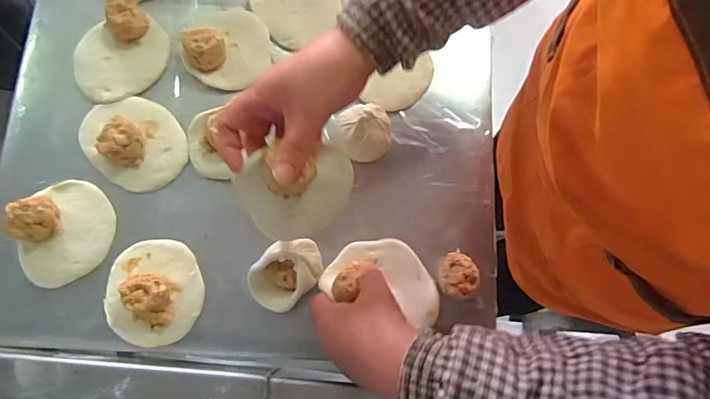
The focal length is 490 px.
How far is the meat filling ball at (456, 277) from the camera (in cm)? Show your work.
Endpoints: (459, 249), (459, 298)
Actual size ≈ 4.5 cm
Apparent size = 298 − 249 = 49 px
Distance from the camera = focal length × actual size / apparent size = 490 × 4.5 / 49 = 45.0 cm
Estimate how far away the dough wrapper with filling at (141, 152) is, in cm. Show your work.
Endpoints: (79, 144), (187, 144)
Actual size ≈ 10.4 cm
Apparent size = 187 − 79 = 108 px
Distance from the camera = focal length × actual size / apparent size = 490 × 10.4 / 108 = 47.2 cm
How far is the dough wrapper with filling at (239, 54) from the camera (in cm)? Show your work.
Endpoints: (178, 49), (270, 49)
Actual size ≈ 9.3 cm
Apparent size = 270 − 178 = 92 px
Distance from the camera = focal length × actual size / apparent size = 490 × 9.3 / 92 = 49.5 cm
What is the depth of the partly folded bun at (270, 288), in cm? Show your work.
Endpoints: (255, 301), (315, 242)
Actual size ≈ 7.6 cm
Apparent size = √((315 − 255)² + (301 − 242)²) = 84 px
Distance from the camera = focal length × actual size / apparent size = 490 × 7.6 / 84 = 44.3 cm
